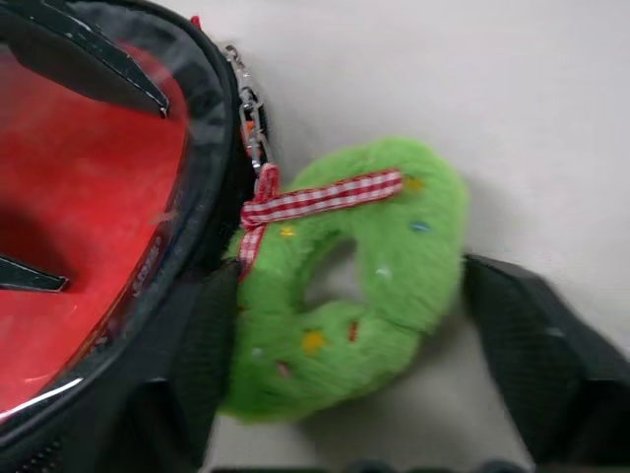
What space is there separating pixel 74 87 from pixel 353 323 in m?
0.115

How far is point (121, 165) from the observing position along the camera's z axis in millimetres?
126

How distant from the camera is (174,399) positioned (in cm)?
6.2

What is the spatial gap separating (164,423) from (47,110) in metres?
0.130

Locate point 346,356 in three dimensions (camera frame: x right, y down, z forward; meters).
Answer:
(0.008, 0.026, 0.085)

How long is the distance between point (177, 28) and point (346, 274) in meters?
0.104

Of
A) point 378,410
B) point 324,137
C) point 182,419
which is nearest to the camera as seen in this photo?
point 182,419

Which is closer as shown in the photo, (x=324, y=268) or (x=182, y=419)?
(x=182, y=419)

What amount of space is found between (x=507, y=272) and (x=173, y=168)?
0.095 meters

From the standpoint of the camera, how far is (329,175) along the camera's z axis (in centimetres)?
10.3

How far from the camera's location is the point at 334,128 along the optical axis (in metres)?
0.141

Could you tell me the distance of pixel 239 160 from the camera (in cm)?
11.3

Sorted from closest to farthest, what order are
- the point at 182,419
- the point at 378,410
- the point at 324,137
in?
the point at 182,419
the point at 378,410
the point at 324,137

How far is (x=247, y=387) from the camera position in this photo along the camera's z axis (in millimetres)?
85

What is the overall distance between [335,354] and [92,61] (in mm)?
104

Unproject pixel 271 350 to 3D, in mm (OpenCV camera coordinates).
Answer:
(-9, 26, 89)

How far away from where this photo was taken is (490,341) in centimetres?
8.3

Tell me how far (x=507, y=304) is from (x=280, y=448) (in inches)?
2.49

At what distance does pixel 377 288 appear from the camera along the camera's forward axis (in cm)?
8.9

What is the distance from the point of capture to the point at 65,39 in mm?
105

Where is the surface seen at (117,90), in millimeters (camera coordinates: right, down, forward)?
(-59, -45, 119)

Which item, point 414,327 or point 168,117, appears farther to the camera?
point 168,117

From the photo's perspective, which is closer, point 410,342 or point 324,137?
point 410,342
